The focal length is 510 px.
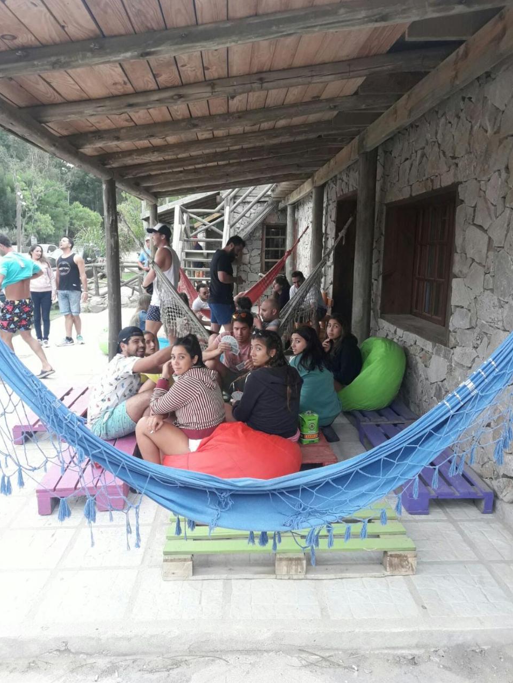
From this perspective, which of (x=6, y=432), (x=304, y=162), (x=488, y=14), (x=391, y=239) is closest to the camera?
(x=488, y=14)

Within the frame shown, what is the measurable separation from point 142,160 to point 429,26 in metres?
2.35

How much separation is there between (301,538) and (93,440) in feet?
2.77

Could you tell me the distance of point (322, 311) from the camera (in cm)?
476

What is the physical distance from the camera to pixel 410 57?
8.16 feet

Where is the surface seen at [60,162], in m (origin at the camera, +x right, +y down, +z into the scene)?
(-10.12, -9.26, 26.50)

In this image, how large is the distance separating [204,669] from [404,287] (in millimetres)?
3113

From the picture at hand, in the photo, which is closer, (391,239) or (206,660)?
(206,660)

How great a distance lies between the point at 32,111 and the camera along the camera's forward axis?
2543 mm

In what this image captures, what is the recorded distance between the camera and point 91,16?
1687 millimetres

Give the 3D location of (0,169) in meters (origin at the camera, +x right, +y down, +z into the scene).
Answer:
(-10.44, -7.04, 20.97)

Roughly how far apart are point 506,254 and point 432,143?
1168 millimetres

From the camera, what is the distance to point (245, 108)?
315 cm

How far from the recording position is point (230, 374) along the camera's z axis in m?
3.19

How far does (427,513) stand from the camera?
2.20m

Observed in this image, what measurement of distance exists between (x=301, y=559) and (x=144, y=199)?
184 inches

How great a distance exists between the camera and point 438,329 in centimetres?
329

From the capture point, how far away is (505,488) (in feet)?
7.06

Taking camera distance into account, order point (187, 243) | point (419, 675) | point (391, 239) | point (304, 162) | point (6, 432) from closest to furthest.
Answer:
1. point (419, 675)
2. point (6, 432)
3. point (391, 239)
4. point (304, 162)
5. point (187, 243)

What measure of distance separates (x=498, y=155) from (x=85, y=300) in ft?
13.7

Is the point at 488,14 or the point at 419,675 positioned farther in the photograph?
the point at 488,14

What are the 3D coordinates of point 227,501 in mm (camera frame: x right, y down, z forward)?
(-90, 495, 1589)

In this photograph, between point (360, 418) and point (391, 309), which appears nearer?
point (360, 418)
